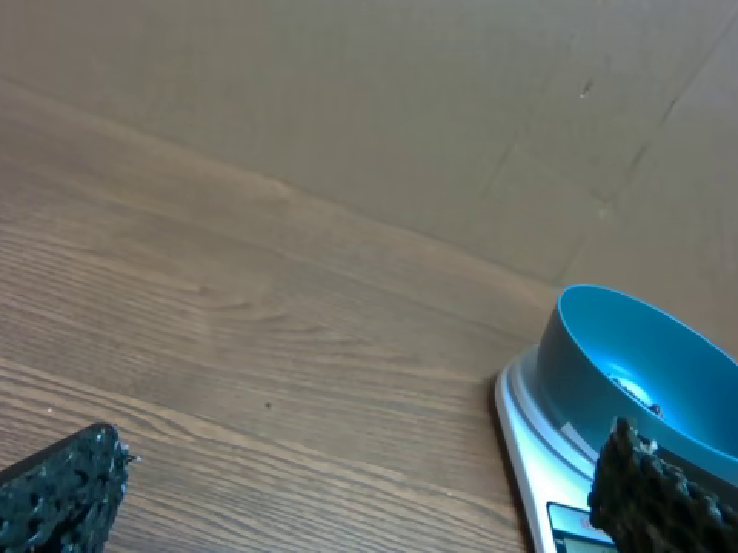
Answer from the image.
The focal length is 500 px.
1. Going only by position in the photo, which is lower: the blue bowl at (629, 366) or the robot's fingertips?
The robot's fingertips are lower in the photo.
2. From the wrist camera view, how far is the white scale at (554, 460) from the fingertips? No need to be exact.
The white scale at (554, 460) is 28 cm away.
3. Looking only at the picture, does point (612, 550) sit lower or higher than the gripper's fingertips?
Point (612, 550) is lower in the picture.
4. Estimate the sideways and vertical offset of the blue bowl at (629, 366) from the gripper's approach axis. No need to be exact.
Go 22 cm right and 18 cm down.
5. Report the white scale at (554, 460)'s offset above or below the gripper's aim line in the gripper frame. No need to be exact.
Shift 18 cm down.
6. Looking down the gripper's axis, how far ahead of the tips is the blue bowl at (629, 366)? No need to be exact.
Still 27 cm.
